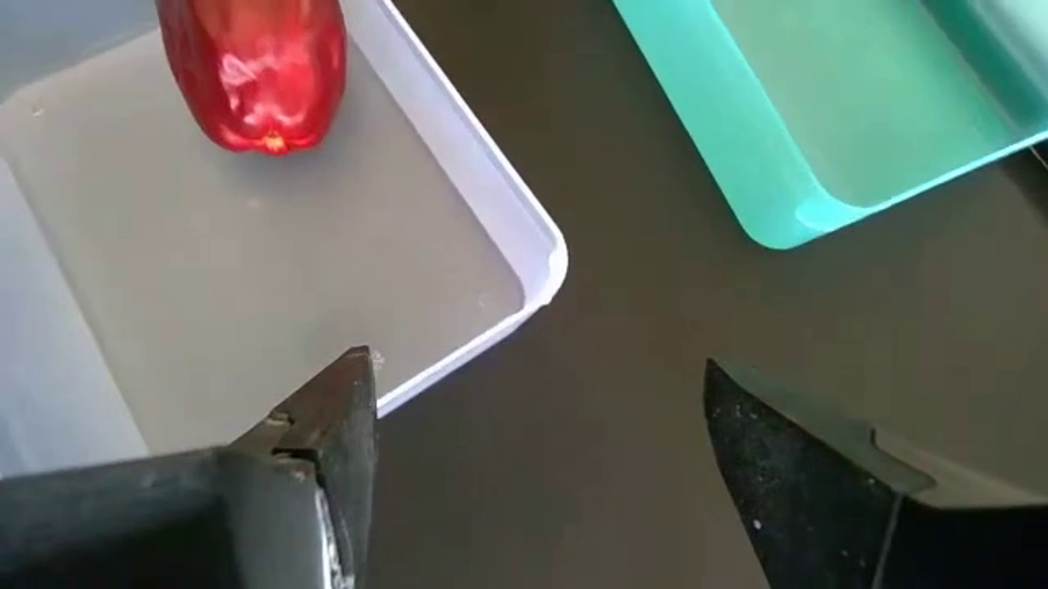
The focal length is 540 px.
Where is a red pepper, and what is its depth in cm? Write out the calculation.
Position in the image: (256, 49)
Endpoints: (176, 77), (344, 77)
Apparent span = 344 - 176 = 168 px
Physical span: about 6.8 cm
Depth = focal length * physical span / apparent span = 540 * 6.8 / 168 = 21.9 cm
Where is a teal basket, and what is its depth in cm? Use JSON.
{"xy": [853, 98], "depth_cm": 30.3}
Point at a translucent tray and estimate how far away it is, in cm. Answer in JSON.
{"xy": [205, 264], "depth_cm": 25.2}
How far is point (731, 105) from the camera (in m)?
0.24
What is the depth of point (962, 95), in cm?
30.4
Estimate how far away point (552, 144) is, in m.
0.29
